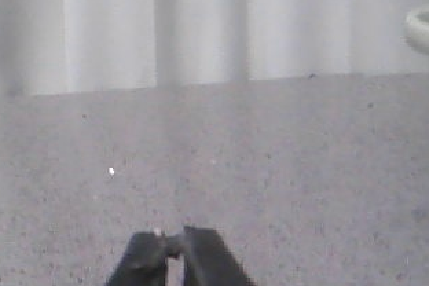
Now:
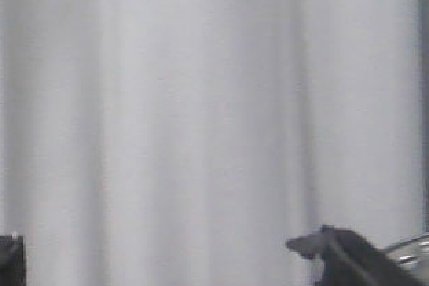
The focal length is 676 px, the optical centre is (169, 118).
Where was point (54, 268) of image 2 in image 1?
[201, 35]
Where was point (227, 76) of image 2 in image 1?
out of view
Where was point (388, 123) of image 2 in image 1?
out of view
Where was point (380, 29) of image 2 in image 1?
out of view
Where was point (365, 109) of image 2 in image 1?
out of view
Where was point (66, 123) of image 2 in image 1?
out of view
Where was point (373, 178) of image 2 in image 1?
out of view
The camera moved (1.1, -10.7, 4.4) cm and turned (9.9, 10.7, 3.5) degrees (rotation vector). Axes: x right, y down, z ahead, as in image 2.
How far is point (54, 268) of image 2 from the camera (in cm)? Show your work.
Match in image 1: (201, 35)
Lens distortion: small
Without the rotation = (201, 35) rotated by (-9.9, -10.7, -3.5) degrees = (73, 154)
Parallax in y = 154 − 268 = -114 px
Pixels from centre = 154 − 118 = 36 px
Depth = (focal length × move down − pixels from centre × move ahead) / parallax = (676 × (-10.7) − 36 × 4.4) / (-114) = (-7233.2 − 158.4) / (-114) = -7391.6 / (-114) = 64.8 cm
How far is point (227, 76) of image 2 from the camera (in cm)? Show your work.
Match in image 1: out of view, so can't triangulate
Estimated depth ≈ 62.1 cm
